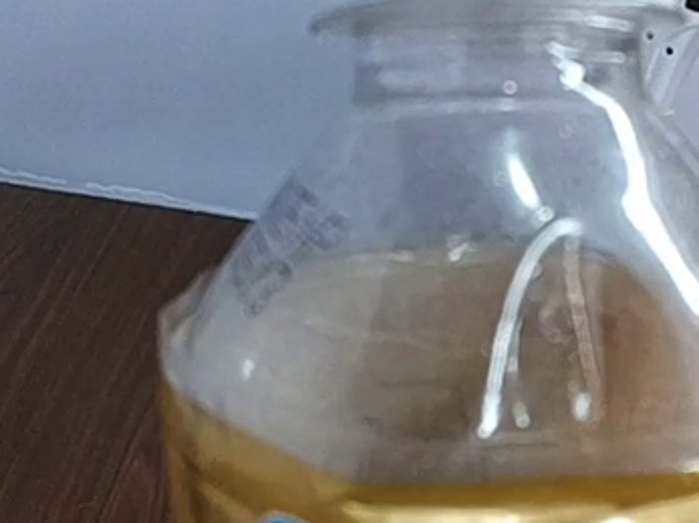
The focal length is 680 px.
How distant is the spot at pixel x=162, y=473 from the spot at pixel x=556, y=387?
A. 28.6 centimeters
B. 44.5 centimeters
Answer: B
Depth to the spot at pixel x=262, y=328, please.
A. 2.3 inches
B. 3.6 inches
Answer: A
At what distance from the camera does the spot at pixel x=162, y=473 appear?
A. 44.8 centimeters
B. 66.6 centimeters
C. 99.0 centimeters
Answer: A
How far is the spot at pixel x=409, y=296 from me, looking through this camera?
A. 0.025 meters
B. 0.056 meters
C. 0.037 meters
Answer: B
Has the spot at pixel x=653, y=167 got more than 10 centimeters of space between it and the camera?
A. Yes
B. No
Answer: B
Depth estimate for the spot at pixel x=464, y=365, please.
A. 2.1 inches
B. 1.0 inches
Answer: A
